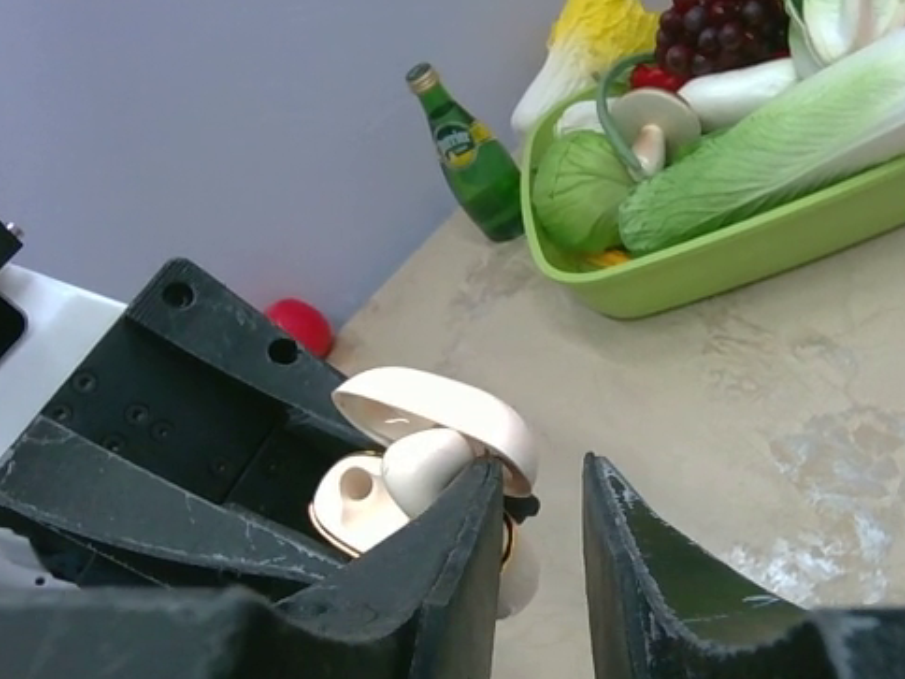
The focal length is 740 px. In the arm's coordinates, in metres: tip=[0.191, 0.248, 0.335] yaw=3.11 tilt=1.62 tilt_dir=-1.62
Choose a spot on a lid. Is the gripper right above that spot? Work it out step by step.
Lid: at (389, 403)
Spot straight below the gripper: (537, 470)
Error right in the picture ≈ -0.025 m
Error up in the picture ≈ 0.013 m
Picture right, in the arm's axes = (cos(yaw), sin(yaw)) = (cos(3.11), sin(3.11)) = (-1.000, 0.032)
Picture up, in the arm's axes = (-sin(yaw), cos(yaw)) = (-0.032, -1.000)
Move = error right * picture right + error up * picture up = -0.025 * (-1.000, 0.032) + 0.013 * (-0.032, -1.000) = (0.025, -0.014) m
Target = tip + move = (0.191, 0.248) + (0.025, -0.014) = (0.216, 0.234) m
Length of the move = sqrt(0.025^2 + (-0.014)^2) = 0.029 m
Lined up (within 0.02 m)? 0.029 >= 0.02, so no
